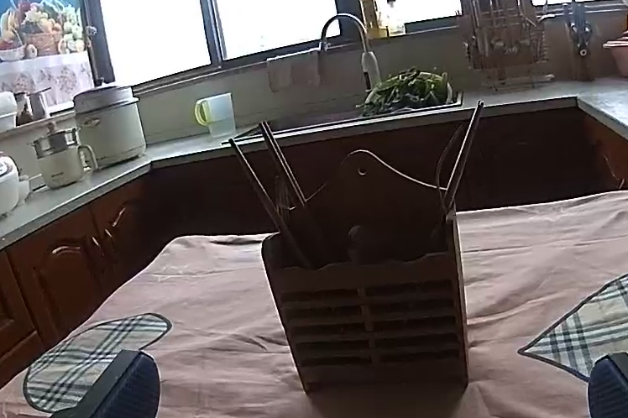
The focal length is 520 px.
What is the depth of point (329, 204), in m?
0.439
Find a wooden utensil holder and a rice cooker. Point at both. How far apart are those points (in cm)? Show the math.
Wooden utensil holder: pixel (384, 319), depth: about 39.5 cm
Rice cooker: pixel (105, 111), depth: about 175.4 cm
Gap in the image plane: about 110.5 cm
Depth gap = 175.4 - 39.5 = 135.9 cm
Total distance = sqrt(gap in the image plane^2 + depth gap^2) = sqrt(110.5^2 + 135.9^2) = 175.2 cm
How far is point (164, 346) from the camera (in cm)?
53.1
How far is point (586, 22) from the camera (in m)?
1.677
